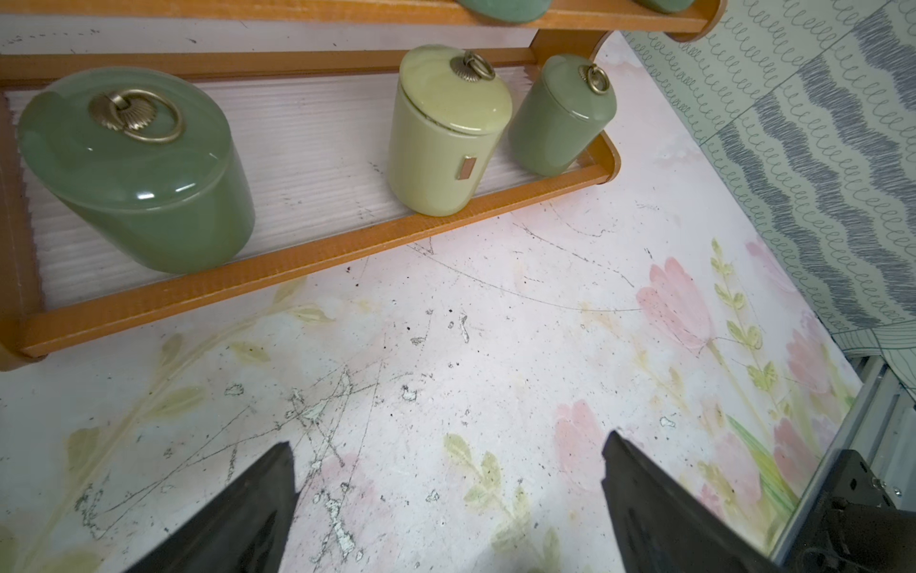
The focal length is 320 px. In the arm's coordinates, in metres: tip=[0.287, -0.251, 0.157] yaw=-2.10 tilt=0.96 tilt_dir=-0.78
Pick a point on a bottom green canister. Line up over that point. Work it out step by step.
Bottom green canister: at (567, 108)
Spot straight below the gripper: (383, 451)
Error right in the image ≈ 0.118 m
Error up in the image ≈ 0.238 m
Image right, in the arm's axes = (cos(yaw), sin(yaw)) = (cos(-2.10), sin(-2.10)) = (-0.505, -0.863)
Image up, in the arm's axes = (-sin(yaw), cos(yaw)) = (0.863, -0.505)
Move = error right * image right + error up * image up = 0.118 * (-0.505, -0.863) + 0.238 * (0.863, -0.505) = (0.146, -0.222) m
New position = tip + move = (0.287, -0.251) + (0.146, -0.222) = (0.433, -0.473) m
Distance to move = sqrt(0.146^2 + (-0.222)^2) = 0.266 m
Already lined up (within 0.02 m)? 0.266 >= 0.02, so no
